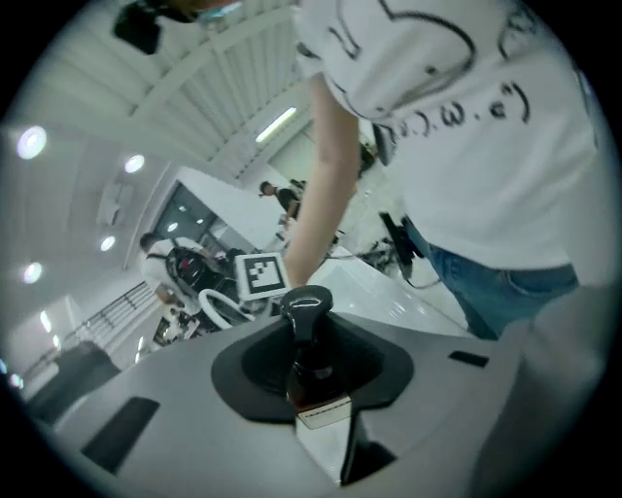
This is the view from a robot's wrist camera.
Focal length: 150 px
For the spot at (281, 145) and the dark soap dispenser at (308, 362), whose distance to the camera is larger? the spot at (281, 145)
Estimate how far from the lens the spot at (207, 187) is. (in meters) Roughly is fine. 4.01 meters
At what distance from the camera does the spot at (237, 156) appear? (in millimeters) 3140 millimeters
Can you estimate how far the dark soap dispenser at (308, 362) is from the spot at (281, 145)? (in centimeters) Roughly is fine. 547 centimeters
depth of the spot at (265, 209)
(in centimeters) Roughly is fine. 467 centimeters
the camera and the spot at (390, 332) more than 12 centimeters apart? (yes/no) no
